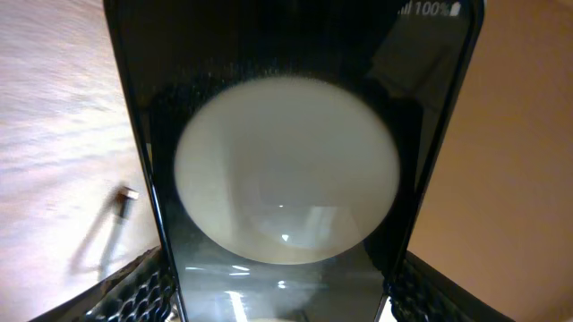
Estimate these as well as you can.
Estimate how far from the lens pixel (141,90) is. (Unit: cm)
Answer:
About 6.6 cm
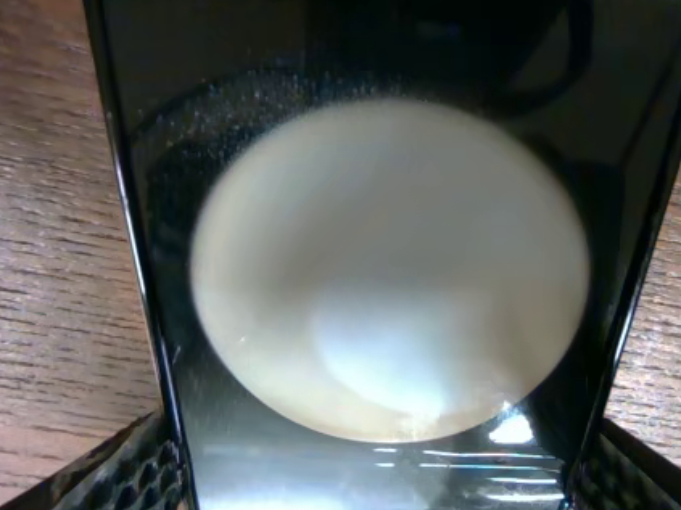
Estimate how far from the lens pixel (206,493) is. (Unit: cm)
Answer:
About 10.0 cm
